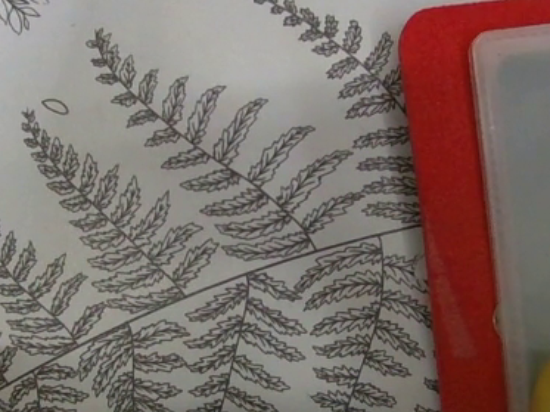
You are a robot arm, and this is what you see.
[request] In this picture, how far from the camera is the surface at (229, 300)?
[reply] I'd say 10.3 cm.
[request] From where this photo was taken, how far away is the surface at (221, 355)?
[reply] Looks like 10.3 cm.
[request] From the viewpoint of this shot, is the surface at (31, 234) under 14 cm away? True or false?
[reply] true
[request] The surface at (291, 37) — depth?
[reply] About 10.5 cm from the camera.
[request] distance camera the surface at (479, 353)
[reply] Approximately 10.0 cm.
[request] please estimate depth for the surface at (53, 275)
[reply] Roughly 10.3 cm.
